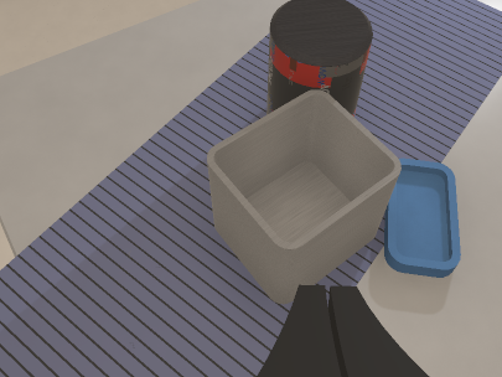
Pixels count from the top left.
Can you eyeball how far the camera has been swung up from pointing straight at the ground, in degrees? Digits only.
31
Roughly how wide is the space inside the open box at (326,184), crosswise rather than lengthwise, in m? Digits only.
0.079
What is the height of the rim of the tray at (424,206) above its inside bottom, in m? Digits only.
0.008
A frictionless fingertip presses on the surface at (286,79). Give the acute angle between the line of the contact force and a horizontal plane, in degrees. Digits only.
0
